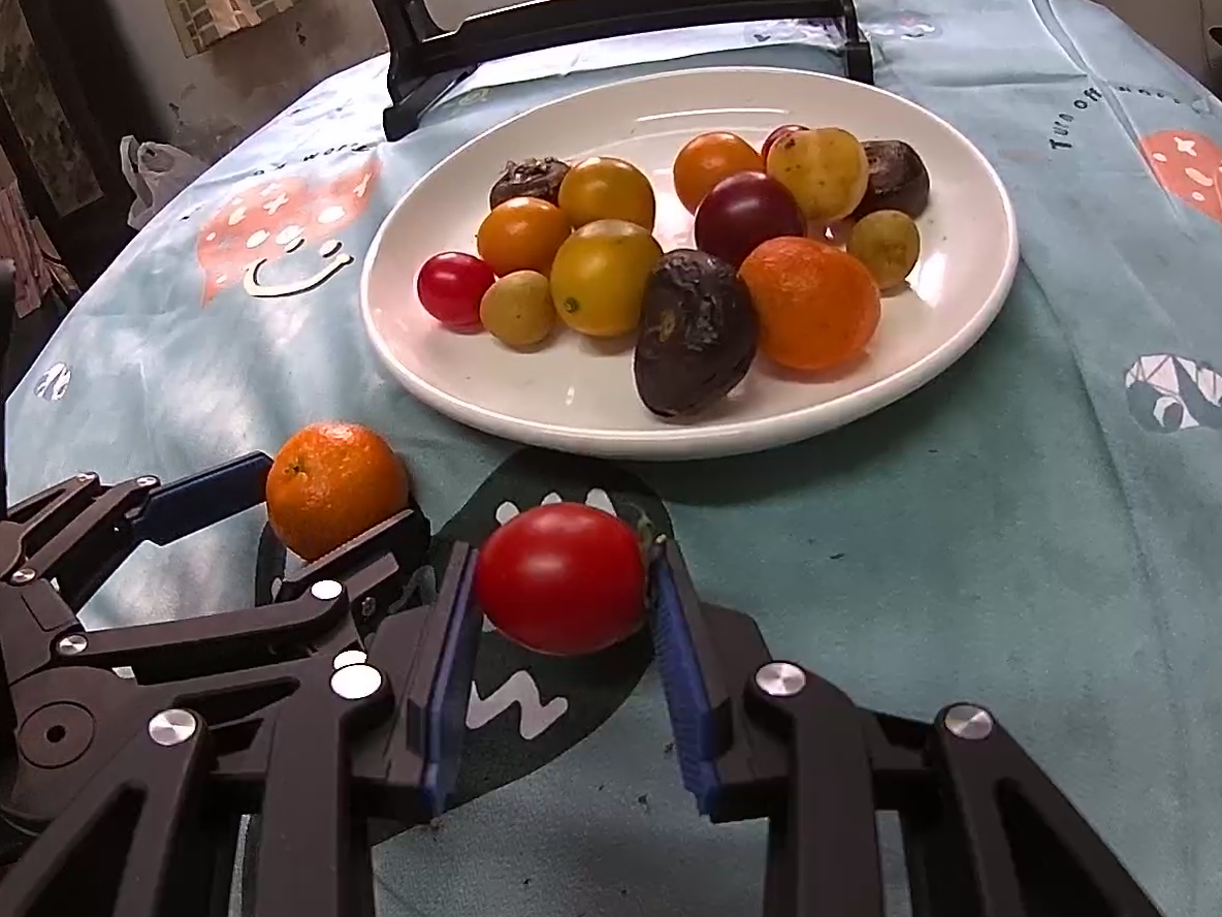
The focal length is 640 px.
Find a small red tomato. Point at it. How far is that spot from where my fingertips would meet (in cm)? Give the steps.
Where the fingertips would meet: at (576, 575), depth ~ 12.9 cm
Small red tomato: at (455, 283), depth ~ 23.0 cm
Ahead = object depth - fingertip depth = 23.0 - 12.9 = 10.1 cm
Right of the fingertips ~ -4.4 cm
Down from the fingertips ~ -8.0 cm
Distance = sqrt(ahead**2 + right**2 + down**2) = sqrt(10.1**2 + (-4.4)**2 + (-8.0)**2) = 13.6 cm
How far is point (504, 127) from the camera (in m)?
0.31
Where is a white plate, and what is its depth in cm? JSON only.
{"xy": [565, 394], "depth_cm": 20.9}
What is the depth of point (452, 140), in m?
0.39
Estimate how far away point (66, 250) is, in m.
1.44
